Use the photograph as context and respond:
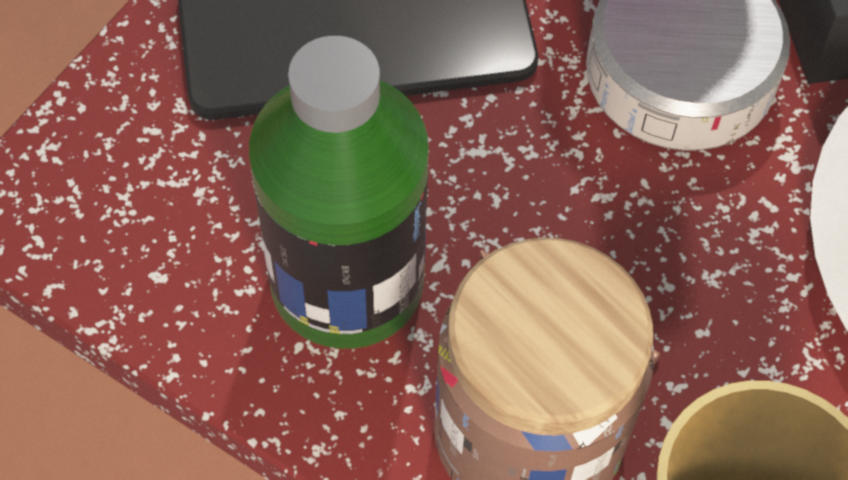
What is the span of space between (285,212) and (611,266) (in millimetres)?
115

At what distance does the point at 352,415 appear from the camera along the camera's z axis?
611 millimetres

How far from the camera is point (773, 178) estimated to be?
2.183ft

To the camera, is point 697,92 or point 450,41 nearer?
point 697,92

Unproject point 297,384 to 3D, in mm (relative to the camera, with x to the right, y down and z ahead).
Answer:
(-51, 58, 616)

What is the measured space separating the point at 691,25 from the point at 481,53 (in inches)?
3.66

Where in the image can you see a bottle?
(341,197)

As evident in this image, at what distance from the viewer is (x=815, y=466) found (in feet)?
1.726

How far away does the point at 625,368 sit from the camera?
51.2 cm

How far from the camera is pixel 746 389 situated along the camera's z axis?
1.658ft

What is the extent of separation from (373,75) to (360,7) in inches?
7.71

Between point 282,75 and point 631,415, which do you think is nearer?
point 631,415

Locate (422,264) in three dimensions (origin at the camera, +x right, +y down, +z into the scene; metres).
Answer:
(-0.001, 0.010, 0.610)

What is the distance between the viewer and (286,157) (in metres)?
0.526

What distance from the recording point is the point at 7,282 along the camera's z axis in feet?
2.087

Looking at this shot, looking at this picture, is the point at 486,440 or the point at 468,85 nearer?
the point at 486,440

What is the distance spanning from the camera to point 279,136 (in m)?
0.528

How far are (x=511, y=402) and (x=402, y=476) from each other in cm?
10.7
